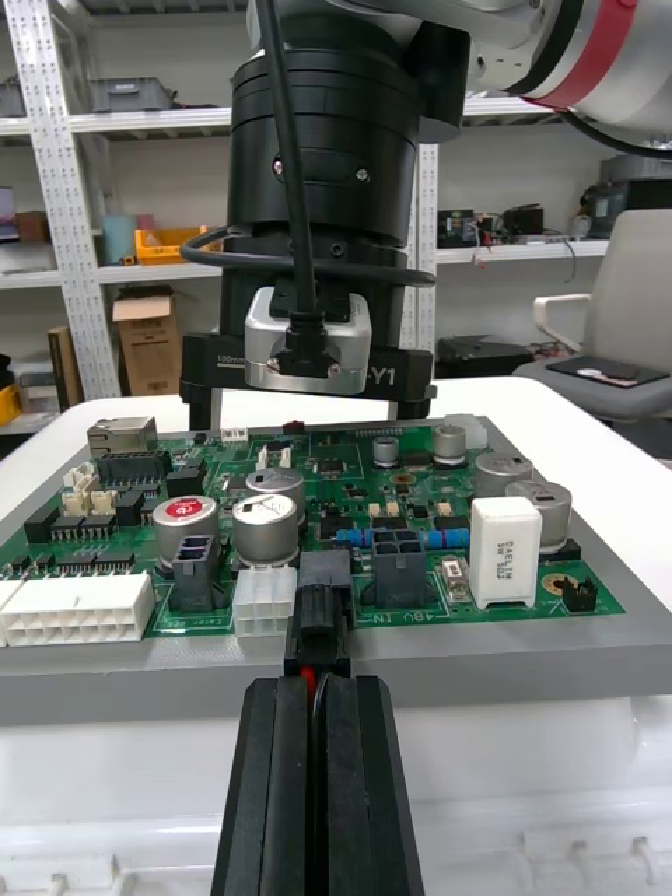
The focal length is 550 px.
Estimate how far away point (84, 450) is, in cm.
26.0
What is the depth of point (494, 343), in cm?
283.2
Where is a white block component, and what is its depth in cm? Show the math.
Position in the image: (504, 542)
Edges: (506, 497), (506, 602)
Span in the image = 602 − 497 = 105 px
Real span ≈ 2.5 cm
Depth = focal length × real span / span in the image = 550 × 2.5 / 105 = 13.1 cm
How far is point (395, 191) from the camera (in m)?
0.247
